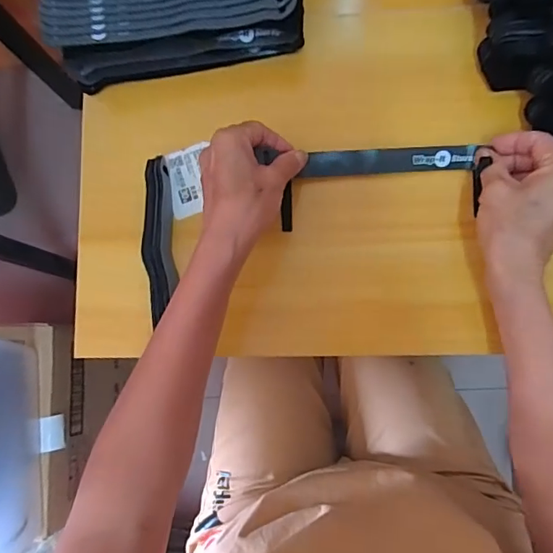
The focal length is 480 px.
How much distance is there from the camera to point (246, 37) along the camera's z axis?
1.357 ft

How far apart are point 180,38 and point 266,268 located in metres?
0.216

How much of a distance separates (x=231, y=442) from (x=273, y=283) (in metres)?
0.169

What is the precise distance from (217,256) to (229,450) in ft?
0.832

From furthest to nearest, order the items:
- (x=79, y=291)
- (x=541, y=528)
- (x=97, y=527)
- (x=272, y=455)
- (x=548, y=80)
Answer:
(x=272, y=455), (x=79, y=291), (x=548, y=80), (x=541, y=528), (x=97, y=527)

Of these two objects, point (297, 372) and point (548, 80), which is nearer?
point (548, 80)

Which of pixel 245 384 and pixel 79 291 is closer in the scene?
pixel 79 291

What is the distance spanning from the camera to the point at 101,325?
0.432 metres

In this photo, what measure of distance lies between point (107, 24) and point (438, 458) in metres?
0.475

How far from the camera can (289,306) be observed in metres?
0.496

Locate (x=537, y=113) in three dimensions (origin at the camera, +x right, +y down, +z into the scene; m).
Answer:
(0.208, -0.128, 0.382)

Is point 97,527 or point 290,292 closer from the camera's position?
point 97,527

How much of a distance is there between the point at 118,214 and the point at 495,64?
348 mm

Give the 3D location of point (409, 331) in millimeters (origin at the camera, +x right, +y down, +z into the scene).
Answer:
(130, 55, 457)

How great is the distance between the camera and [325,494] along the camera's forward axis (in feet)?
1.286

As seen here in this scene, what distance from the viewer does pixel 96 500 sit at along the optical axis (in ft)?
0.930

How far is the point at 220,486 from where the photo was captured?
473mm

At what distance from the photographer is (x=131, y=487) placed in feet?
0.947

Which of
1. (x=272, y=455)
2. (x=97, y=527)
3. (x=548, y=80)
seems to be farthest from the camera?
(x=272, y=455)

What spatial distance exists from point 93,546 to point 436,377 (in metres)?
0.338

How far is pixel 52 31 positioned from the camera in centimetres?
40.0

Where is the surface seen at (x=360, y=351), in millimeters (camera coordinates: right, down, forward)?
(86, 78, 481)

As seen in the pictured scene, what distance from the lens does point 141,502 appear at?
0.288 meters
